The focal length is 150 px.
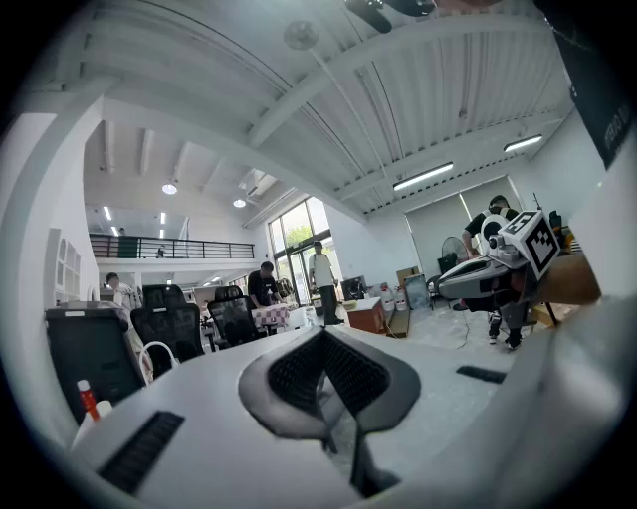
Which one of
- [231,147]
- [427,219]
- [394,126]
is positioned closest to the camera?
[231,147]

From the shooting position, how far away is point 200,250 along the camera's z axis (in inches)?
211.32

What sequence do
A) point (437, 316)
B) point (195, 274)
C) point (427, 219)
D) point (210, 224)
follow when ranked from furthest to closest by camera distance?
point (210, 224) → point (195, 274) → point (427, 219) → point (437, 316)

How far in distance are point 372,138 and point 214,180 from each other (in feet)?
21.301

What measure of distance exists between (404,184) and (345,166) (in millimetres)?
1161

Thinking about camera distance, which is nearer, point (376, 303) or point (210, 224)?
point (376, 303)

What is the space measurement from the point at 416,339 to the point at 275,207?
6855mm

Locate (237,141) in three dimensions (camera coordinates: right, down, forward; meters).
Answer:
(-0.799, -1.089, 1.150)

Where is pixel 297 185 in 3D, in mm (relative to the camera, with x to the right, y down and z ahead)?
(-336, -1006, 2084)

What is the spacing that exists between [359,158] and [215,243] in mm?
6689

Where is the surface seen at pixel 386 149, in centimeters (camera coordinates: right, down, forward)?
(102.9, -161.5, 194.5)

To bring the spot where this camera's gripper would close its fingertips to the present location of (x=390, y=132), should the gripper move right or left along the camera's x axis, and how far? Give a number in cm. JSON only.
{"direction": "right", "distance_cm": 95.4}

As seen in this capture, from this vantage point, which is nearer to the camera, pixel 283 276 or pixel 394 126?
pixel 394 126

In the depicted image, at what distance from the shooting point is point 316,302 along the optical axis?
4541 mm

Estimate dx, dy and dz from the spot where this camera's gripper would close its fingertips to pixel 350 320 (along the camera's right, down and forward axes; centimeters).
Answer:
(45.3, 95.2, 201.4)

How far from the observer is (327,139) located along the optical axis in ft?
5.420

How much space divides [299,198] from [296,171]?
4.442 metres

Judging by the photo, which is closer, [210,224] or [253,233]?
[210,224]

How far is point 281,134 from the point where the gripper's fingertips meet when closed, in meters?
1.978

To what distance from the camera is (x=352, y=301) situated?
221.3cm

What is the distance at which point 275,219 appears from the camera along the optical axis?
7.150 m

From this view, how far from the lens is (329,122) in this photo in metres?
1.410

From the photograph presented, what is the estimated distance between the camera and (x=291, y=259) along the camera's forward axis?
6603 mm

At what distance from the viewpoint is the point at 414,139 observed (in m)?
1.746

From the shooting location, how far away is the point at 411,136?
169.2 cm

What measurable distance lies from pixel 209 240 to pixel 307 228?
4.503m

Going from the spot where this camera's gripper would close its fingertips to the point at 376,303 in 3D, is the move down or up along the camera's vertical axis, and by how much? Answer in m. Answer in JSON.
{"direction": "down", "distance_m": 0.730}
